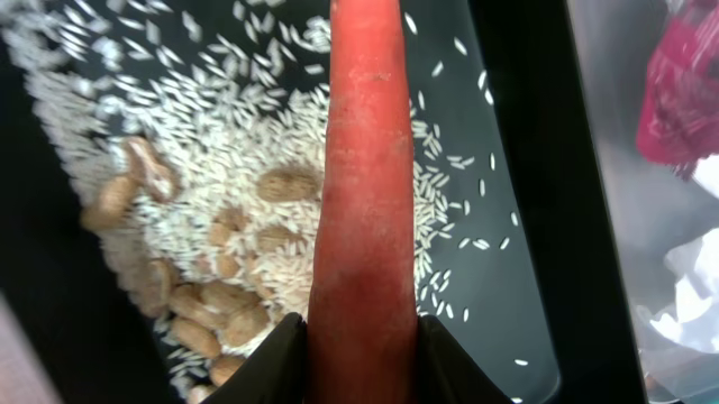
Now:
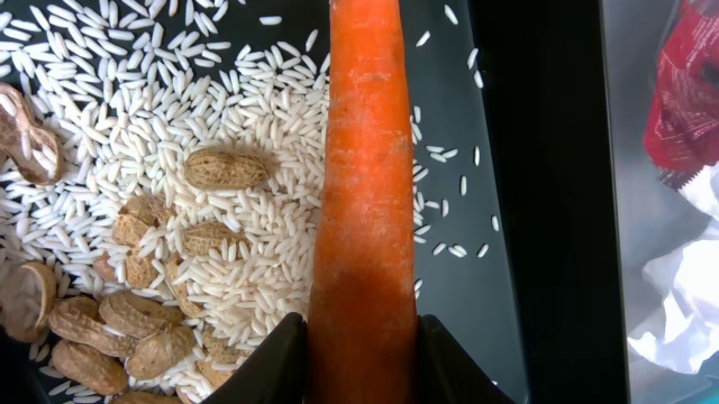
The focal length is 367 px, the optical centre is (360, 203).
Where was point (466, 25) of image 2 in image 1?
[475, 52]
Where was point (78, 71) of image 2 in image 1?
[182, 122]
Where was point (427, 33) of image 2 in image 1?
[440, 62]
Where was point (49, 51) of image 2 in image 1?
[163, 110]
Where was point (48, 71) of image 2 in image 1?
[163, 124]
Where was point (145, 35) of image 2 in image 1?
[224, 90]
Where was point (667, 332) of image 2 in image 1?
[680, 313]
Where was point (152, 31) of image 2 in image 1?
[229, 88]
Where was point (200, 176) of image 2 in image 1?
[268, 192]
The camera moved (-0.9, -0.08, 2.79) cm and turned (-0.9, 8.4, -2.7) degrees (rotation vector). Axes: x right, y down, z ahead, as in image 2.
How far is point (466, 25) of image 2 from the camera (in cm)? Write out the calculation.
In image 1: (475, 52)
Lens distortion: small
With the camera's turn undone = (475, 52) rotated by (0.9, -8.4, 2.7) degrees = (425, 55)
Disparity in x = 425 - 466 = -41 px
Pixels from centre = 425 - 360 = 65 px
Depth = (focal length * move right - pixels from centre * move ahead) / disparity = (367 * (-0.9) - 65 * 2.79) / (-41) = (-330.3 - 181.35) / (-41) = -511.65 / (-41) = 12.5 cm
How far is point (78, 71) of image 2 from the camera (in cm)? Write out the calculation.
In image 1: (182, 122)
Lens distortion: small
With the camera's turn undone = (182, 122) rotated by (0.9, -8.4, 2.7) degrees = (114, 98)
Disparity in x = 114 - 78 = 36 px
Pixels from centre = 114 - 360 = -246 px
Depth = (focal length * move right - pixels from centre * move ahead) / disparity = (367 * (-0.9) - (-246) * 2.79) / 36 = (-330.3 - (-686.34)) / 36 = 356.04 / 36 = 9.9 cm
